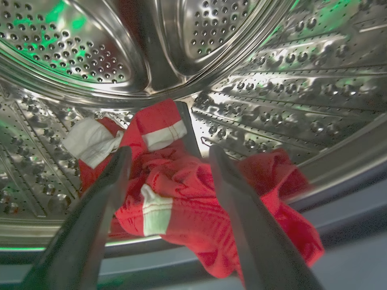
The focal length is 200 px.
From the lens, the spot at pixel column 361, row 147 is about 0.137m away.
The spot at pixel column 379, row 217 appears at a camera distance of 0.115m.
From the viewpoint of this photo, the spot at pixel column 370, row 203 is 0.120m away.
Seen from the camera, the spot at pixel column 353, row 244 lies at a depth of 0.117m.
